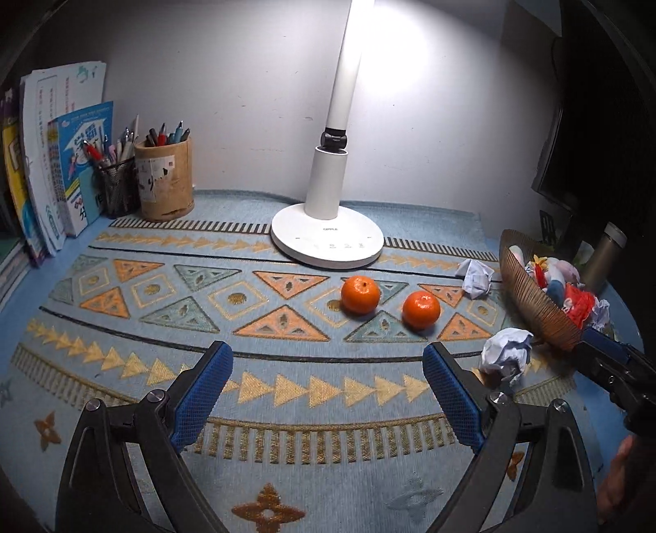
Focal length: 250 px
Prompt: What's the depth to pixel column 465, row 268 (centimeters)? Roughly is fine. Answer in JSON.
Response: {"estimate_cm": 32}

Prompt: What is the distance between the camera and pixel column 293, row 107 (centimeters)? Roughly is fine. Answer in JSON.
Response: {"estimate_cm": 33}

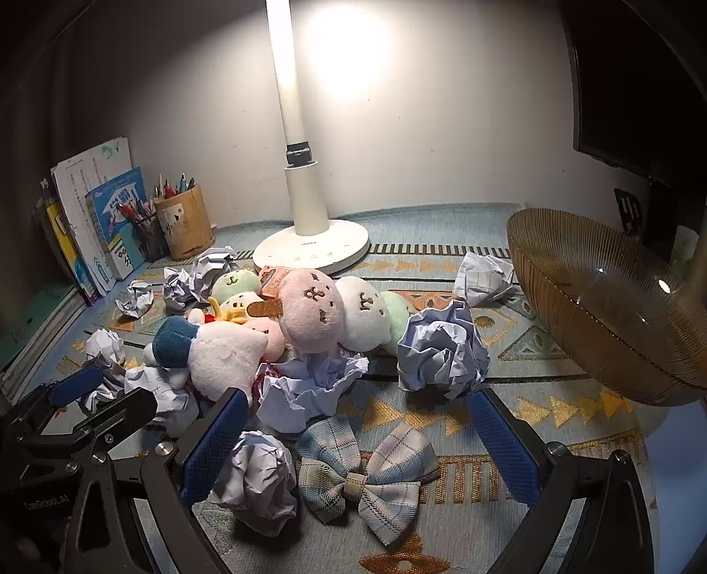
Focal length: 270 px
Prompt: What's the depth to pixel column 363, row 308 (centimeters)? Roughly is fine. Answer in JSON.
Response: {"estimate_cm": 17}

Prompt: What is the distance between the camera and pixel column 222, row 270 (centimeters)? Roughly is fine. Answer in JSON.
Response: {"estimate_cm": 28}

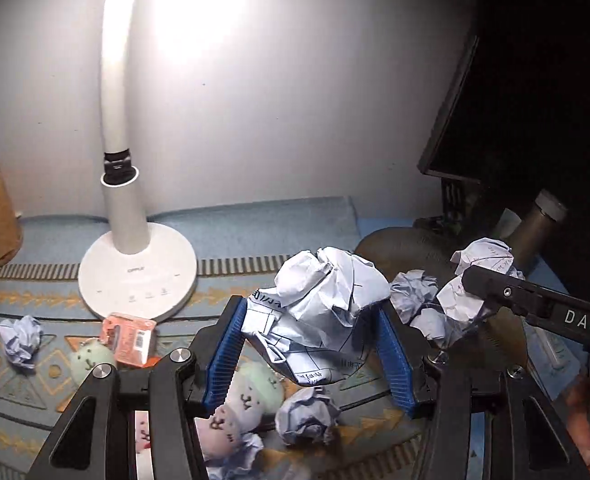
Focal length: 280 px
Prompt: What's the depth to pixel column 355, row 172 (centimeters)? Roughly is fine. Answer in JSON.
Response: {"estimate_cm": 43}

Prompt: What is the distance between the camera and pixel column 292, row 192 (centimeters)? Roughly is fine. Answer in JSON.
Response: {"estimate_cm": 42}

